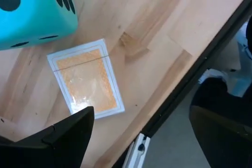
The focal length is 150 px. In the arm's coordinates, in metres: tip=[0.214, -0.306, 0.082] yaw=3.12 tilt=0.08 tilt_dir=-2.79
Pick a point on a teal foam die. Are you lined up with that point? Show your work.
Teal foam die: pixel (23, 21)
Spot straight below the gripper: (132, 78)
Error right in the picture ≈ -0.079 m
Error up in the picture ≈ 0.062 m
Picture right, in the arm's axes = (cos(yaw), sin(yaw)) = (cos(3.12), sin(3.12)) = (-1.000, 0.022)
Picture up, in the arm's axes = (-sin(yaw), cos(yaw)) = (-0.022, -1.000)
Move = error right × picture right + error up × picture up = -0.079 × (-1.000, 0.022) + 0.062 × (-0.022, -1.000) = (0.078, -0.064) m
Target = tip + move = (0.214, -0.306) + (0.078, -0.064) = (0.292, -0.370) m
Length of the move = √(0.078² + (-0.064)²) = 0.101 m
Lined up (within 0.02 m)? 0.101 ≥ 0.02, so no
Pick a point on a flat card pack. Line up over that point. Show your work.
Flat card pack: pixel (86, 78)
Spot straight below the gripper: (132, 78)
Error right in the picture ≈ -0.055 m
Error up in the picture ≈ 0.007 m
Picture right, in the arm's axes = (cos(yaw), sin(yaw)) = (cos(3.12), sin(3.12)) = (-1.000, 0.022)
Picture up, in the arm's axes = (-sin(yaw), cos(yaw)) = (-0.022, -1.000)
Move = error right × picture right + error up × picture up = -0.055 × (-1.000, 0.022) + 0.007 × (-0.022, -1.000) = (0.055, -0.008) m
Target = tip + move = (0.214, -0.306) + (0.055, -0.008) = (0.269, -0.314) m
Length of the move = √(0.055² + (-0.008)²) = 0.056 m
Lined up before moving (within 0.02 m)? 0.056 ≥ 0.02, so no
